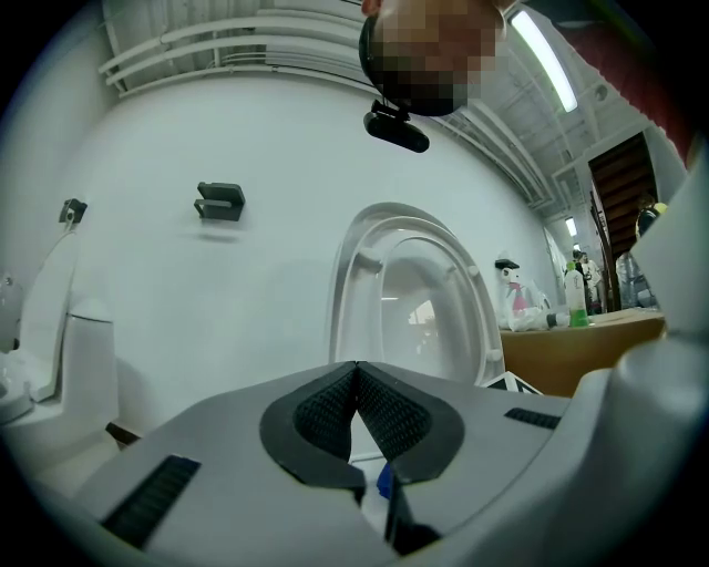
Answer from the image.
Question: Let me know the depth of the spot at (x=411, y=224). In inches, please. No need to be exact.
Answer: roughly 14 inches

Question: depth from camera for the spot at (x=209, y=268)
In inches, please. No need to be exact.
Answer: roughly 19 inches

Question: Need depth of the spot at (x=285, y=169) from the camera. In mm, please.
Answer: roughly 655 millimetres

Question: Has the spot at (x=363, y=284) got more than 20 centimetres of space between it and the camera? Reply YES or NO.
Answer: YES

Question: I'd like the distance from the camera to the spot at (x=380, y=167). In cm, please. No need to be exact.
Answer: roughly 85 centimetres

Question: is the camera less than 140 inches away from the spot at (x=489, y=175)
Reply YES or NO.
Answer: YES

